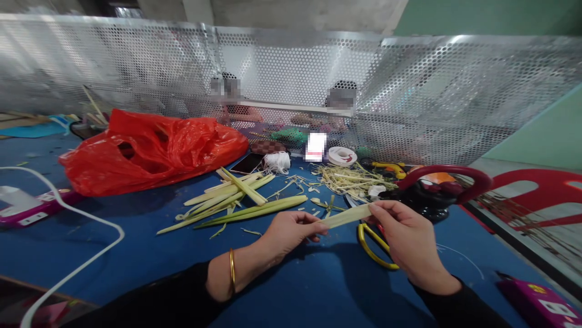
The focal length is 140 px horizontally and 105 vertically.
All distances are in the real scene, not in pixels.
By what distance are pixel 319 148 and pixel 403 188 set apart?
33.3 centimetres

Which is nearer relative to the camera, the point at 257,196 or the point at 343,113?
the point at 257,196

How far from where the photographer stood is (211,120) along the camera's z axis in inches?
16.20

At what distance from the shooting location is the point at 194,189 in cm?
39.2

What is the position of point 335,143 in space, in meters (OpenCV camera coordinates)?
(0.202, -0.116, 0.598)

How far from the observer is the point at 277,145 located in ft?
1.897

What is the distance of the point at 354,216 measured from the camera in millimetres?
250

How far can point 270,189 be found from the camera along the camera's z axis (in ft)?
1.358

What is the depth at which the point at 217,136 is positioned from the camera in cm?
43.6

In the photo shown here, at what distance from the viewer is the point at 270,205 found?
0.333m

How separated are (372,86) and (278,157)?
16.21 inches

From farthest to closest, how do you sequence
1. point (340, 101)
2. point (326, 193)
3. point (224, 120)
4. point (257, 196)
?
1. point (224, 120)
2. point (340, 101)
3. point (326, 193)
4. point (257, 196)

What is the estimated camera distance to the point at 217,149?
429 mm

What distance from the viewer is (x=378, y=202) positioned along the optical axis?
0.246 meters

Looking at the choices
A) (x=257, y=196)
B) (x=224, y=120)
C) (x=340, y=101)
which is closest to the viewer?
(x=257, y=196)

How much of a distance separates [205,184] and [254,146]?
0.885 feet

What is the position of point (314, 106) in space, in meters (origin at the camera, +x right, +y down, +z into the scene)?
(0.097, -0.276, 0.511)

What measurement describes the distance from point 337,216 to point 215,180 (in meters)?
0.365

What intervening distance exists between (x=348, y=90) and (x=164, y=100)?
2.348 feet

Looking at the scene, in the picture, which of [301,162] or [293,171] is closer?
[293,171]

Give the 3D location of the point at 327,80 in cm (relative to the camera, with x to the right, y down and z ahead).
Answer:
(13.0, -36.3, 46.1)

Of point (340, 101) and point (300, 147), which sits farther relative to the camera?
point (300, 147)

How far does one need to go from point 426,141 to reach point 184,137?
73.8cm
